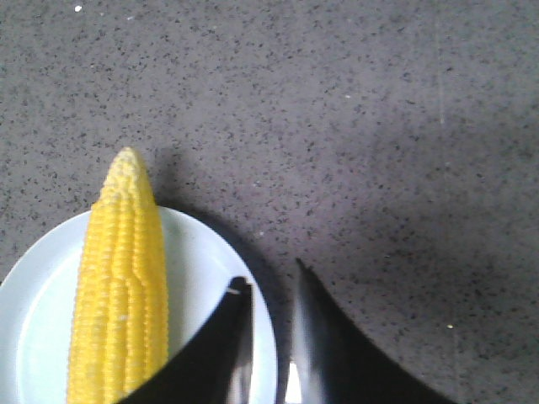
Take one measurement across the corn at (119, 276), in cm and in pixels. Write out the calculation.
True size ≈ 4.3 cm
Opposite edges: (79, 274), (165, 279)
Size in pixels = sqrt((165 - 79)^2 + (279 - 274)^2) = 86 px
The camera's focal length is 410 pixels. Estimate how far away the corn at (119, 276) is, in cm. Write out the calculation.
Depth = focal length * true size / size in pixels = 410 * 4.3 / 86 = 20.5 cm
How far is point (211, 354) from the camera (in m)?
0.075
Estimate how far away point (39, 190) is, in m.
0.288
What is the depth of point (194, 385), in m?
0.066
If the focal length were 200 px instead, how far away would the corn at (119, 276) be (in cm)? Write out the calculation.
Depth = focal length * true size / size in pixels = 200 * 4.3 / 86 = 10.0 cm
